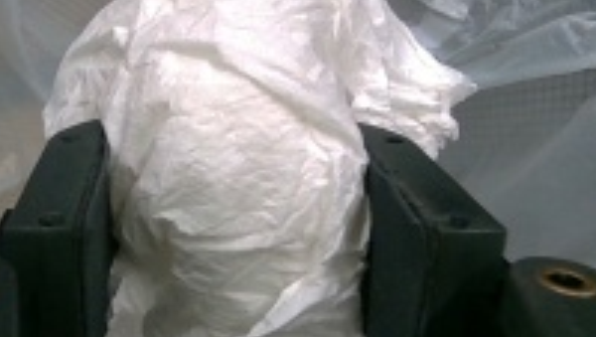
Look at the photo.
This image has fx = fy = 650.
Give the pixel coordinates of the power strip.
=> The camera can't see the power strip from here.
